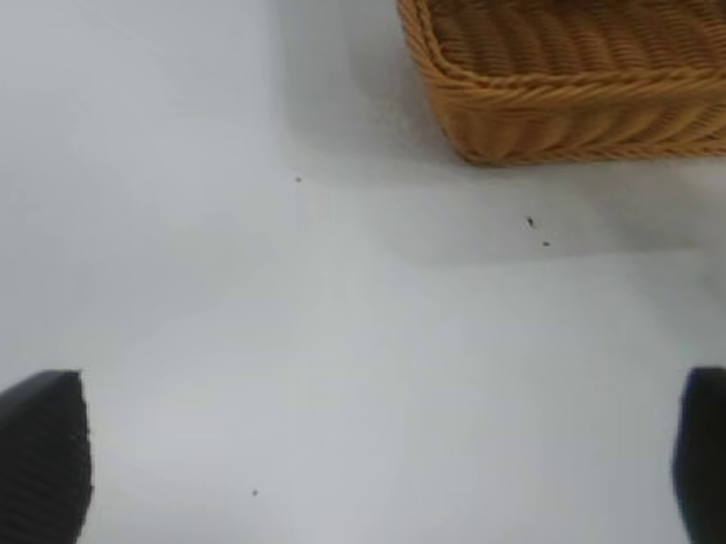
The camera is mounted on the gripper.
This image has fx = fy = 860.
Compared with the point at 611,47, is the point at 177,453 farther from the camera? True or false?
False

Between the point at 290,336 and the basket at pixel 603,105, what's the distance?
~15.2 centimetres

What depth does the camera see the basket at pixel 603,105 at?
~33.2 centimetres

